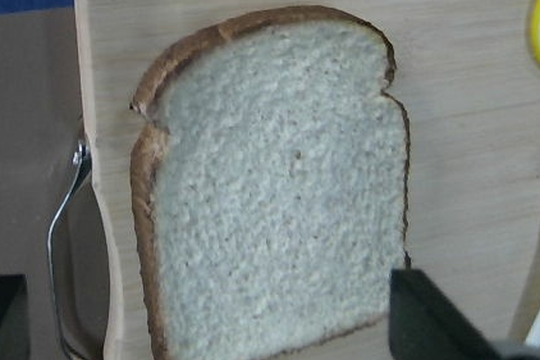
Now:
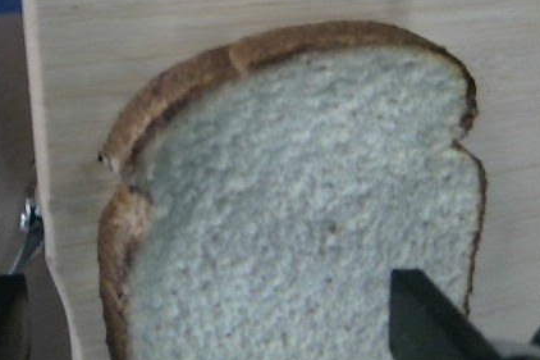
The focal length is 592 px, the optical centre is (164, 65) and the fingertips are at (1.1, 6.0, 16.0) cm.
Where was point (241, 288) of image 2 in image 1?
[234, 202]
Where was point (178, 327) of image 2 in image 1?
[190, 231]
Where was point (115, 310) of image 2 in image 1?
[145, 216]
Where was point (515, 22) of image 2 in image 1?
[425, 6]
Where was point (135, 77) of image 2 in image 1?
[154, 48]
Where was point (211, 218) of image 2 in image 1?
[211, 147]
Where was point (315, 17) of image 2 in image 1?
[279, 3]
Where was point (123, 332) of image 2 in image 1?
[151, 231]
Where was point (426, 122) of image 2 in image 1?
[360, 76]
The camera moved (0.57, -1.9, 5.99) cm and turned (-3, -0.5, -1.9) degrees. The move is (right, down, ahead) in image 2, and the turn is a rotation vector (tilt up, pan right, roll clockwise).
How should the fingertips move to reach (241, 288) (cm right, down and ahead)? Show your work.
In image 1: (234, 202)
Lens distortion: small
Without the rotation = (234, 202) rotated by (3, 0.5, 1.9) degrees = (234, 172)
Shift in y = 172 − 288 = -116 px
Pixels from centre = 172 − 65 = 107 px
Depth = (focal length × move down − pixels from centre × move ahead) ÷ shift = (592 × (-1.9) − 107 × 5.99) ÷ (-116) = (-1124.8 − 640.93) ÷ (-116) = -1765.73 ÷ (-116) = 15.2 cm
Right of the camera = (x − centre x) × depth ÷ focal length = (241 − 164) × 15.2 ÷ 592 = 2.0 cm
Down from the camera = (y − centre y) × depth ÷ focal length = (288 − 65) × 15.2 ÷ 592 = 5.7 cm
From the fingertips = (right, down, depth) − fingertips = (2.0, 5.7, 15.2) − (1.1, 6.0, 16.0) = (0.9, -0.3, -0.8) cm
Between the fingers? yes
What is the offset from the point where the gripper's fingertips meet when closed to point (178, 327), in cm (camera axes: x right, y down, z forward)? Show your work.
In image 1: (190, 231)
Lens distortion: small
Without the rotation = (190, 231) rotated by (3, 0.5, 1.9) degrees = (190, 199)
Shift in y = 199 − 327 = -128 px
Pixels from centre = 199 − 65 = 134 px
Depth = (focal length × move down − pixels from centre × move ahead) ÷ shift = (592 × (-1.9) − 134 × 5.99) ÷ (-128) = (-1124.8 − 802.66) ÷ (-128) = -1927.46 ÷ (-128) = 15.1 cm
Right of the camera = (x − centre x) × depth ÷ focal length = (178 − 164) × 15.1 ÷ 592 = 0.4 cm
Down from the camera = (y − centre y) × depth ÷ focal length = (327 − 65) × 15.1 ÷ 592 = 6.7 cm
From the fingertips = (right, down, depth) − fingertips = (0.4, 6.7, 15.1) − (1.1, 6.0, 16.0) = (-0.7, 0.7, -0.9) cm
Between the fingers? yes
